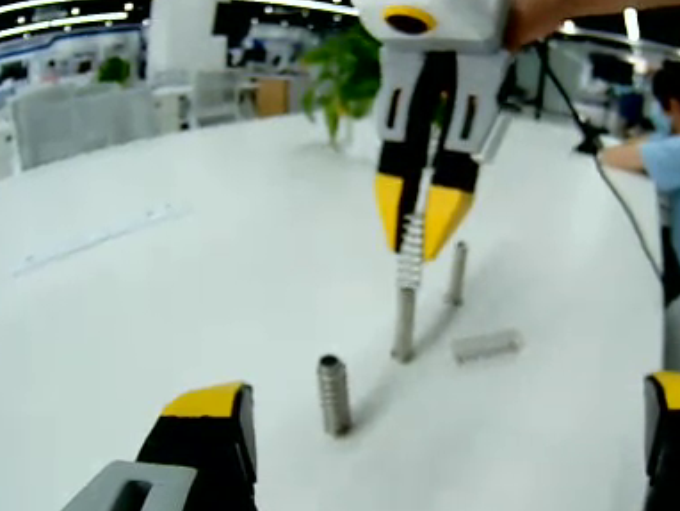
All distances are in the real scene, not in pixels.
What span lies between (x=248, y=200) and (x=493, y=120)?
0.430 metres

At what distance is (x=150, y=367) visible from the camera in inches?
9.95

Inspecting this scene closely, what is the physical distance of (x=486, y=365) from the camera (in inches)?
9.97

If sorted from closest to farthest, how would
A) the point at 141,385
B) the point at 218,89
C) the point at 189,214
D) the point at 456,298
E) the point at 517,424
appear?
1. the point at 517,424
2. the point at 141,385
3. the point at 456,298
4. the point at 189,214
5. the point at 218,89

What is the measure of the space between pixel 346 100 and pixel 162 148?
497 millimetres

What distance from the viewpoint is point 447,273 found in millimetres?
370

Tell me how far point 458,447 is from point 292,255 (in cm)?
26.6

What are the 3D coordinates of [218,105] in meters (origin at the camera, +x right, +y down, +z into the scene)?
(-1.108, -1.211, 2.954)

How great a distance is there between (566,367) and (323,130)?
950 millimetres

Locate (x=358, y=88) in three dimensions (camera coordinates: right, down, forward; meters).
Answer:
(0.024, -0.309, 0.656)

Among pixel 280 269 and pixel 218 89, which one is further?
pixel 218 89

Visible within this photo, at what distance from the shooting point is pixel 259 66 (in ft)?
17.596

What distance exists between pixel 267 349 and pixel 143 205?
0.376 m

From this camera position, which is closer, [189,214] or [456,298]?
[456,298]

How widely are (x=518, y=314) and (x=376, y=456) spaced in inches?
7.34

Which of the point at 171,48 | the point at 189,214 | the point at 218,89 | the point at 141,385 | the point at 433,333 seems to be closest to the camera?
the point at 141,385

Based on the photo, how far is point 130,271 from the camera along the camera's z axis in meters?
0.366

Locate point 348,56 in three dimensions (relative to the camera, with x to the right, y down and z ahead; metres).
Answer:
(-0.001, -0.385, 0.668)

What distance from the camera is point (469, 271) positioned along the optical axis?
1.218 ft

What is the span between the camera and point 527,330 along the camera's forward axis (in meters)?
0.284

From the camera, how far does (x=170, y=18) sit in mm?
4155

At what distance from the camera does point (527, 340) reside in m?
0.272
